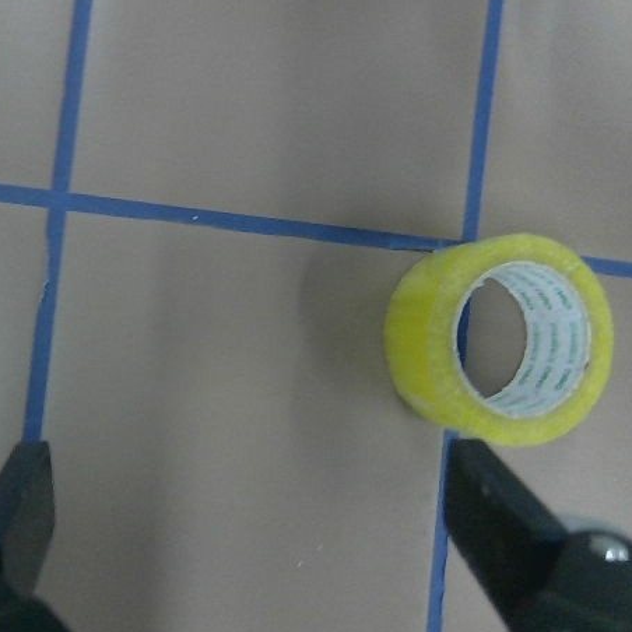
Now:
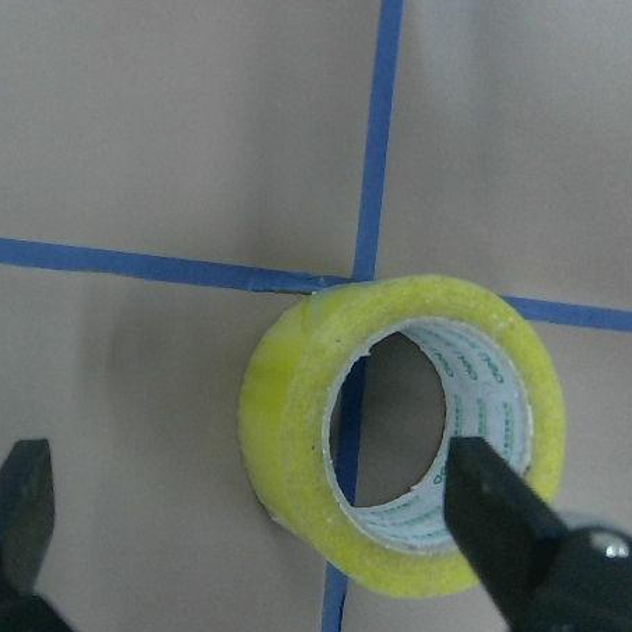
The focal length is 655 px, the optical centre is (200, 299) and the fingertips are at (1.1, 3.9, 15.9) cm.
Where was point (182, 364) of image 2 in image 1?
[346, 300]
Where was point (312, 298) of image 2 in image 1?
[433, 255]
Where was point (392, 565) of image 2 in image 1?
[496, 423]
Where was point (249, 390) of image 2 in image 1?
[392, 317]
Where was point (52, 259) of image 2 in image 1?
[263, 227]
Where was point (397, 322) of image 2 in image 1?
[500, 265]
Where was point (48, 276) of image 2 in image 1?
[260, 239]
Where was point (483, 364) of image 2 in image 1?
[556, 296]
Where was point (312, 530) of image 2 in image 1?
[445, 399]
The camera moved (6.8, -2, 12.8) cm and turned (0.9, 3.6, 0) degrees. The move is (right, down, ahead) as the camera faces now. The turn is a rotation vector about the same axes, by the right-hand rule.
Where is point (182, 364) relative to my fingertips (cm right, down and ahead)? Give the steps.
Same point in image 1: (346, 300)
Lens distortion: small
Corrected for the turn = (346, 300) rotated by (-0.9, -3.6, 0) degrees = (303, 310)
Disparity in x = 303 - 182 = 121 px
Pixels from centre = 303 - 200 = 103 px
Depth = (focal length * move right - pixels from centre * move ahead) / disparity = (655 * 6.8 - 103 * 12.8) / 121 = (4454 - 1318.4) / 121 = 3135.6 / 121 = 25.9 cm
Right of the camera = (x - centre x) * depth / focal length = (182 - 200) * 25.9 / 655 = -0.7 cm
Down from the camera = (y - centre y) * depth / focal length = (364 - 299) * 25.9 / 655 = 2.6 cm
Offset = (right, down, depth) - fingertips = (-0.7, 2.6, 25.9) - (1.1, 3.9, 15.9) = (-1.8, -1.3, 10.0) cm
Between the fingers? no
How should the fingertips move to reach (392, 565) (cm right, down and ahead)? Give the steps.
Same point in image 1: (496, 423)
Lens distortion: small
Corrected for the turn = (496, 423) rotated by (-0.9, -3.6, 0) degrees = (449, 430)
Disparity in y = 430 - 565 = -135 px
Pixels from centre = 430 - 299 = 131 px
Depth = (focal length * move down - pixels from centre * move ahead) / disparity = (655 * (-2) - 131 * 12.8) / (-135) = (-1310 - 1676.8) / (-135) = -2986.8 / (-135) = 22.1 cm
Right of the camera = (x - centre x) * depth / focal length = (392 - 200) * 22.1 / 655 = 6.5 cm
Down from the camera = (y - centre y) * depth / focal length = (565 - 299) * 22.1 / 655 = 9.0 cm
Offset = (right, down, depth) - fingertips = (6.5, 9.0, 22.1) - (1.1, 3.9, 15.9) = (5.4, 5.1, 6.2) cm
Between the fingers? no
